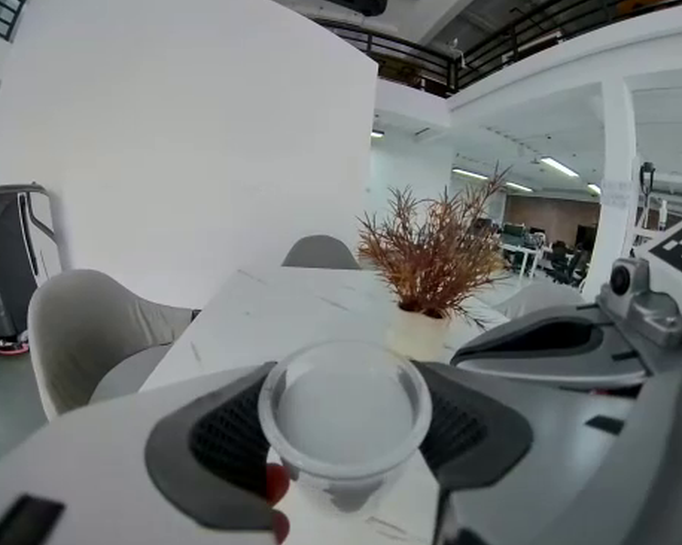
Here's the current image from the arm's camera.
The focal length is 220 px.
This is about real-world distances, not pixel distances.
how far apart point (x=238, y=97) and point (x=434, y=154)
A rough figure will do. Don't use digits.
Three hundred seventy-four centimetres.

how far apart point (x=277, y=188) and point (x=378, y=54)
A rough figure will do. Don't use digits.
Two hundred ninety-six centimetres.

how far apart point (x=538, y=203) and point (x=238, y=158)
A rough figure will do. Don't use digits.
Six hundred twelve centimetres.

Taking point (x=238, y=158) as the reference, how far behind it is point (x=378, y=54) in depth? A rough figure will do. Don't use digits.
One hundred twenty-seven centimetres.

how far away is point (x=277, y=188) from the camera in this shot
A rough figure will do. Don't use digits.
One hundred seventeen centimetres.

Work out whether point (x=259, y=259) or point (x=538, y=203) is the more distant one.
Point (x=538, y=203).

